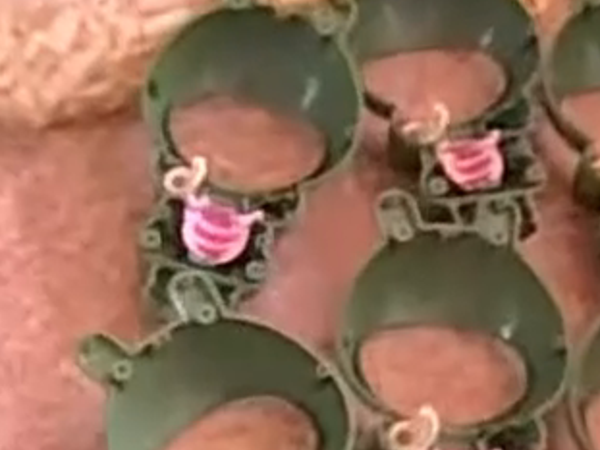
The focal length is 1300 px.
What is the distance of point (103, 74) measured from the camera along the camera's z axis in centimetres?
37.4

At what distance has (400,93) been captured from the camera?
404mm

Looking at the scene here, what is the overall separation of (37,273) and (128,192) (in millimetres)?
35

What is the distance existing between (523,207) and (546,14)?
91 millimetres

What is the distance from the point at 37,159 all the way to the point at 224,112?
0.193ft

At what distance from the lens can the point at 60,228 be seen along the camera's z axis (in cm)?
36.1

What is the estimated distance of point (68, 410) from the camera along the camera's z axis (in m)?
0.34

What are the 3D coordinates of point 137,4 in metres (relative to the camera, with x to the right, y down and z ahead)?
(-0.046, -0.062, 0.374)

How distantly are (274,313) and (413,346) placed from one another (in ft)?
0.13

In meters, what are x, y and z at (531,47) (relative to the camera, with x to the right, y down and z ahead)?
(0.069, -0.053, 0.396)

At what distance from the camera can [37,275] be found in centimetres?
35.3

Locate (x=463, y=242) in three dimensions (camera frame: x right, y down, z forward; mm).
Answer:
(44, 5, 353)

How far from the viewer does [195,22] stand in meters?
0.37

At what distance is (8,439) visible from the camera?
0.33 metres

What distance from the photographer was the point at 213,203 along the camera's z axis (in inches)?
14.13

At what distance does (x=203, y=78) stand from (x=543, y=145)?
0.341 ft

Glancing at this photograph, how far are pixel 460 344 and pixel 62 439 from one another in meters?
0.11

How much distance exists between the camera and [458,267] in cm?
35.2
